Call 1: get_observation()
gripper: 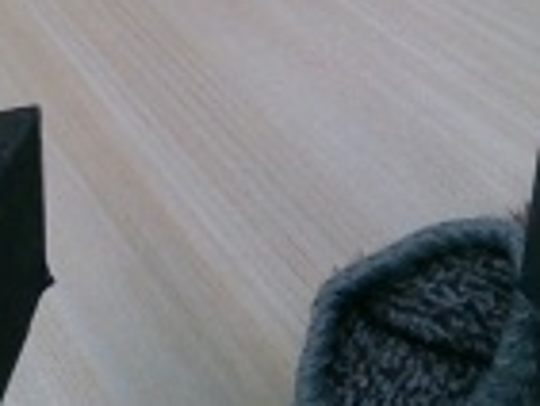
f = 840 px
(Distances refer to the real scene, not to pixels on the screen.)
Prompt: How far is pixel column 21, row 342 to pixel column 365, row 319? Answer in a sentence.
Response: The distance of pixel column 21, row 342 from pixel column 365, row 319 is about 61 mm.

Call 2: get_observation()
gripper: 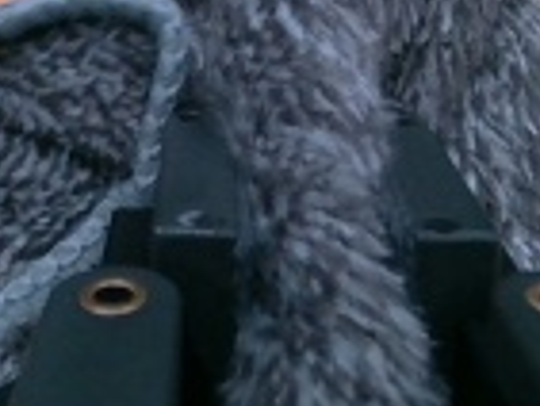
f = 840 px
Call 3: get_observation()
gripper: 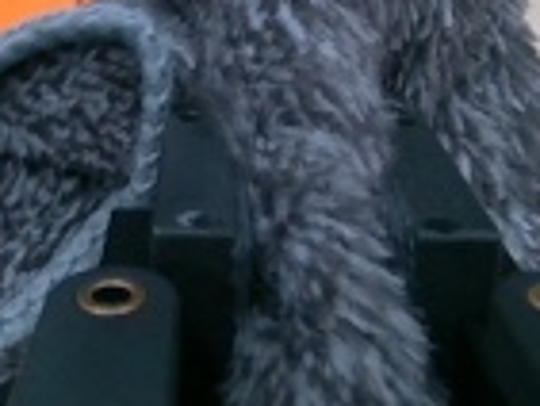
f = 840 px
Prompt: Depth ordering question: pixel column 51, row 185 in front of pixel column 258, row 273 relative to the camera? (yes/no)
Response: no

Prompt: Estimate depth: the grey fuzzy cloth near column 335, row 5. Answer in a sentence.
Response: Seen from the camera, the grey fuzzy cloth near column 335, row 5 lies at a depth of 89 mm.

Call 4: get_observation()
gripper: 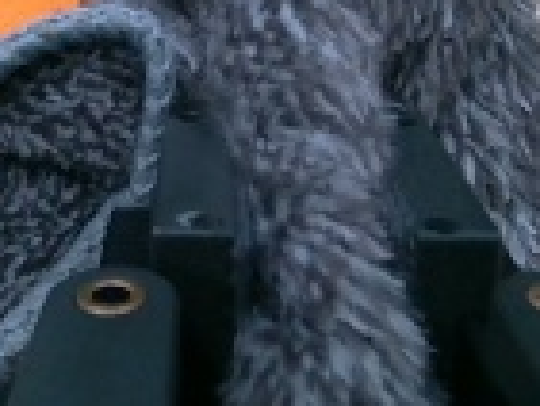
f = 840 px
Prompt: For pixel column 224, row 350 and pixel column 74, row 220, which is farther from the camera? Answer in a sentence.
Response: As for pixel column 224, row 350 and pixel column 74, row 220, the farther away is pixel column 74, row 220.

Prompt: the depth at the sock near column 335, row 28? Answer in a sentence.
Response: The image puts the sock near column 335, row 28 at a depth of 86 mm.

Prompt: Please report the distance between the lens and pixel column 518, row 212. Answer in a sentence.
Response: Relative to the camera, pixel column 518, row 212 sits at a depth of 101 mm.

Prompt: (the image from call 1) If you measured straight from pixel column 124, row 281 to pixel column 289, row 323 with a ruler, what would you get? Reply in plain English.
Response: Straight-line distance, pixel column 124, row 281 to pixel column 289, row 323: 32 mm.

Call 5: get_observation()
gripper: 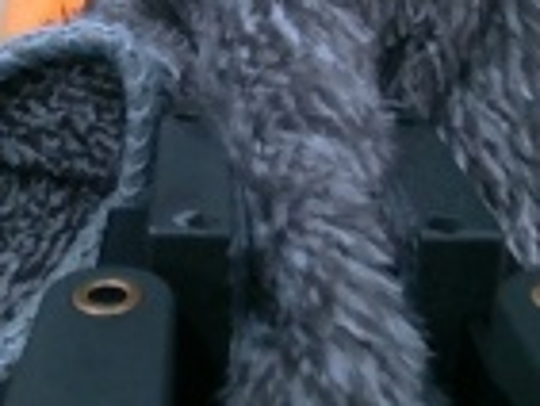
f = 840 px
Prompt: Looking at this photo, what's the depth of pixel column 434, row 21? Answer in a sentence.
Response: Seen from the camera, pixel column 434, row 21 lies at a depth of 96 mm.

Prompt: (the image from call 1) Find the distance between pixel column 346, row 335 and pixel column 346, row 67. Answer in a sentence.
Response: Pixel column 346, row 67 lies at a distance from pixel column 346, row 335 of about 68 mm.

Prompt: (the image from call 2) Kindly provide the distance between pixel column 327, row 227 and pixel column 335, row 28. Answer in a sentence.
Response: The straight-line distance between pixel column 327, row 227 and pixel column 335, row 28 is 24 mm.

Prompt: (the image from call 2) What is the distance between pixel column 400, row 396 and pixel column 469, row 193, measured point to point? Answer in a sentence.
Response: The distance from pixel column 400, row 396 to pixel column 469, row 193 is 21 mm.

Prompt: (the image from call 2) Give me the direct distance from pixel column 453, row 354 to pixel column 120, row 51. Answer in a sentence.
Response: Pixel column 453, row 354 and pixel column 120, row 51 sit about 48 mm from each other.

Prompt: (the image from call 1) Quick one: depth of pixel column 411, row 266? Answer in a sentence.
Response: The camera is separated from pixel column 411, row 266 by 131 mm.

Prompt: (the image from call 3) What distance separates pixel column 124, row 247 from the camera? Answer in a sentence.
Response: In camera coordinates, pixel column 124, row 247 has a depth of 83 mm.

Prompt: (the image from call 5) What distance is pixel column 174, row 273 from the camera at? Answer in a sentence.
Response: From where the picture was taken, pixel column 174, row 273 is about 74 mm away.

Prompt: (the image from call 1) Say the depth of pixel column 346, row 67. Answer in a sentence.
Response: The depth of pixel column 346, row 67 is 182 mm.

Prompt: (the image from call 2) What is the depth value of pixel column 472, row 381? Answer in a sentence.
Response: The camera is separated from pixel column 472, row 381 by 75 mm.

